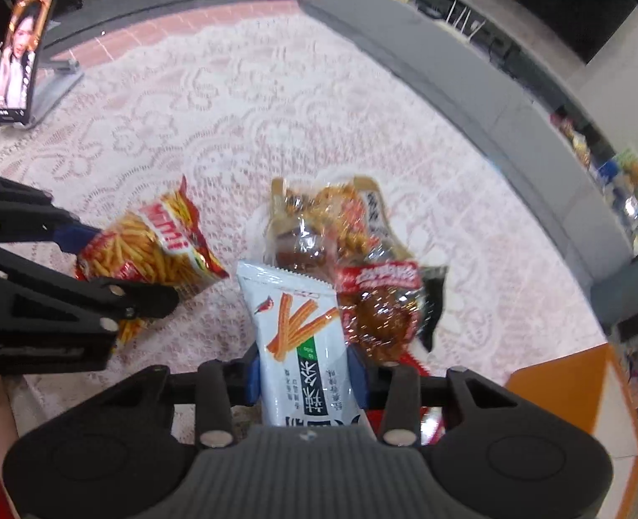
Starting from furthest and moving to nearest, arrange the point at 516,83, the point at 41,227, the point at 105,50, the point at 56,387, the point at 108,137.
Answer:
the point at 516,83 → the point at 105,50 → the point at 108,137 → the point at 56,387 → the point at 41,227

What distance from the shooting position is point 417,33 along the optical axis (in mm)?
1269

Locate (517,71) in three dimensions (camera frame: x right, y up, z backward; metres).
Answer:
(1.113, 1.059, -1.254)

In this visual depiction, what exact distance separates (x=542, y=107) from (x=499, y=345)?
159.0 cm

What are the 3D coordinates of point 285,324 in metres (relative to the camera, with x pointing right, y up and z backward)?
(-0.014, -0.028, -0.131)

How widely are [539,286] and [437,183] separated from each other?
19.6 cm

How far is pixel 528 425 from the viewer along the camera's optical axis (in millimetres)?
51

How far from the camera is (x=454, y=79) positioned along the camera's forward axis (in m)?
1.304

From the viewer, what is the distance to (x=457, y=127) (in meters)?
1.291

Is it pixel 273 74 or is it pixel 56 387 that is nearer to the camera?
pixel 56 387

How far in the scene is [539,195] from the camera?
51.31 inches

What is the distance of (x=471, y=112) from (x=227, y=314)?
5.348ft

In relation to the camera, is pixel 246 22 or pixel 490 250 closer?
pixel 490 250

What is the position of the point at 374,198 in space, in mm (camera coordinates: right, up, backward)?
(50, 55, -279)

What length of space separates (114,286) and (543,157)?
1.681 m

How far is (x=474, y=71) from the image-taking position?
1.204 meters

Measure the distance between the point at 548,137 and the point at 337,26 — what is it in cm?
128.9

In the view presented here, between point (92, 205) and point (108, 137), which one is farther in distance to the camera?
point (108, 137)

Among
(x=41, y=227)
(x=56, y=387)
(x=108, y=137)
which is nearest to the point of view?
(x=41, y=227)

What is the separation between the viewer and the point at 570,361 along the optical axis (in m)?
0.194

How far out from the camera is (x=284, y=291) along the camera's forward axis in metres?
0.141

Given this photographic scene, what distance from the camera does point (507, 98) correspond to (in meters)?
1.168

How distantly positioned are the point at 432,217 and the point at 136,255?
0.282 meters
